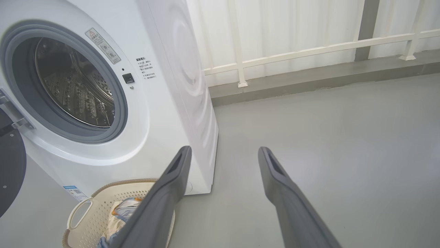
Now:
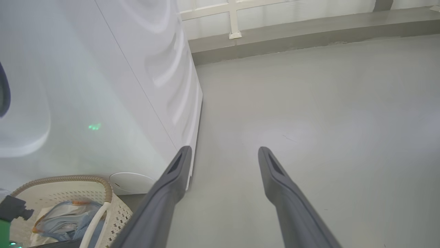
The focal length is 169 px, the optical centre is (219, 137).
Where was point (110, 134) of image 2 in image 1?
[172, 150]
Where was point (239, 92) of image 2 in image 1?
[246, 127]
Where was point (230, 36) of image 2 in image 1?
[239, 85]
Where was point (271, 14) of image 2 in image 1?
[270, 68]
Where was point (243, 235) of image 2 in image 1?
[248, 221]
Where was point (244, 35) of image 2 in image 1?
[250, 84]
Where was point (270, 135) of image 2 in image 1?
hidden
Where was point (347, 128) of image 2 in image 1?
[325, 151]
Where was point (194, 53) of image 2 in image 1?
[212, 98]
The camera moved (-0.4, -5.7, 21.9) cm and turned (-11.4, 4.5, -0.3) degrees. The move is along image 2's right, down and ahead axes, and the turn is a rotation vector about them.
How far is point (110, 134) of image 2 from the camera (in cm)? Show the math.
Match in image 1: (172, 150)
Lens distortion: small
Corrected for the turn = (172, 150) rotated by (11.4, -4.5, 0.3) degrees = (157, 116)
Disparity in x = 157 - 110 = 47 px
Pixels from centre = 157 - 219 = -62 px
Depth = (focal length * move right - pixels from centre * move ahead) / disparity = (169 * (-0.4) - (-62) * 21.9) / 47 = (-67.6 - (-1357.8)) / 47 = 1290.2 / 47 = 27.5 cm
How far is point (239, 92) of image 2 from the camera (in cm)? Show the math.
Match in image 1: (246, 127)
Lens distortion: small
Corrected for the turn = (246, 127) rotated by (11.4, -4.5, 0.3) degrees = (233, 93)
Disparity in x = 233 - 239 = -6 px, too small to triangulate
Depth ~ 73.1 cm
